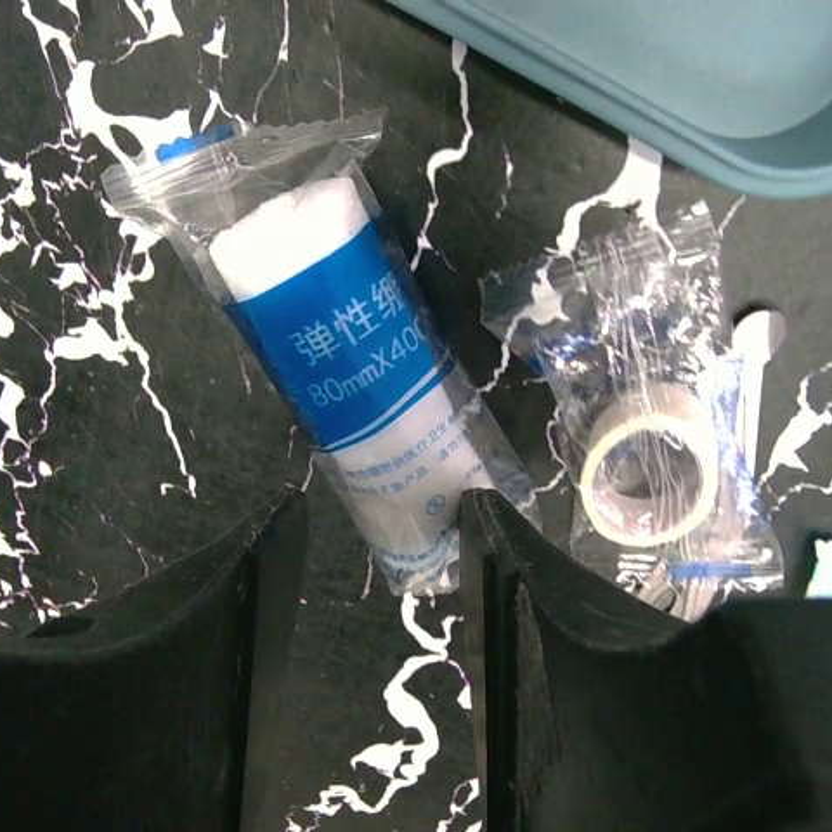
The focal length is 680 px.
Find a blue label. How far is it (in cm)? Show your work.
Position in the image: (342, 338)
Endpoints: (303, 273), (393, 419)
Size in the image = √((393 − 303)² + (419 − 273)²) = 172 px
True size ≈ 3.1 cm
Distance from the camera = focal length × true size / size in the image = 680 × 3.1 / 172 = 12.3 cm
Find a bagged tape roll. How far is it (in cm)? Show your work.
Position in the image: (650, 467)
Endpoints: (585, 465), (718, 465)
Size in the image = 718 − 585 = 133 px
True size ≈ 2.7 cm
Distance from the camera = focal length × true size / size in the image = 680 × 2.7 / 133 = 13.8 cm
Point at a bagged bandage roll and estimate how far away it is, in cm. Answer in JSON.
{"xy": [269, 208], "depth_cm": 11.6}
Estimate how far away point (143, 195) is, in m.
0.145
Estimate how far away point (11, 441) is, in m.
0.184
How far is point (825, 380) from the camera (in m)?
0.145
